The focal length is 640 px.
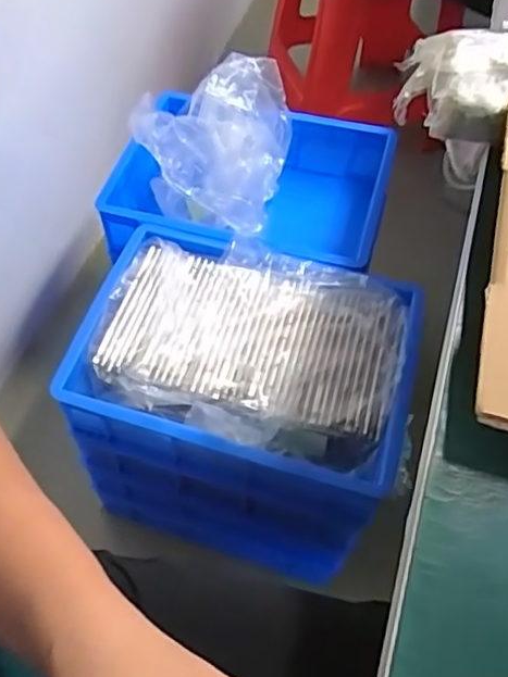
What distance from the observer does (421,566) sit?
0.343m

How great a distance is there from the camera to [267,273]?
88.5 cm

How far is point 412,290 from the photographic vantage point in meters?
0.849

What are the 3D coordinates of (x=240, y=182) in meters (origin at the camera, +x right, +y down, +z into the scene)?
(-0.023, -0.254, 1.021)

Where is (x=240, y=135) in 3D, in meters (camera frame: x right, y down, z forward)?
(-0.021, -0.303, 0.937)

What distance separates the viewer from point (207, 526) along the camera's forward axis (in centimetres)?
92.4

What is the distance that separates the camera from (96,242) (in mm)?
1402

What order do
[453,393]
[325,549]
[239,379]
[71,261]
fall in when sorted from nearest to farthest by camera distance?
[453,393], [239,379], [325,549], [71,261]

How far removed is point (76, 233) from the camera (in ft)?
4.514

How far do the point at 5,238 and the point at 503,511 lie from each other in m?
1.215

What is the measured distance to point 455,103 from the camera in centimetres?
50.4

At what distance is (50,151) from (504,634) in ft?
3.913

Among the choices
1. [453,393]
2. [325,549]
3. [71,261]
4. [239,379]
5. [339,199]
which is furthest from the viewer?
[71,261]

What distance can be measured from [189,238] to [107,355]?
0.745ft

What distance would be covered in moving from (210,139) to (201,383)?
36.4cm

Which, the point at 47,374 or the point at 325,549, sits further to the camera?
the point at 47,374

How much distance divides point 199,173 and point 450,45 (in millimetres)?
501

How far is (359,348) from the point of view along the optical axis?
0.783 meters

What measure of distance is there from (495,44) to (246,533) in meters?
0.664

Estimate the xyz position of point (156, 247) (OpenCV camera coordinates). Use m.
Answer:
(-0.144, -0.135, 0.918)

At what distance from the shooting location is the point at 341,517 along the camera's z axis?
2.552ft

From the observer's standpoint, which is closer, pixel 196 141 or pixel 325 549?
pixel 325 549

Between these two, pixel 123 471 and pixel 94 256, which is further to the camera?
pixel 94 256
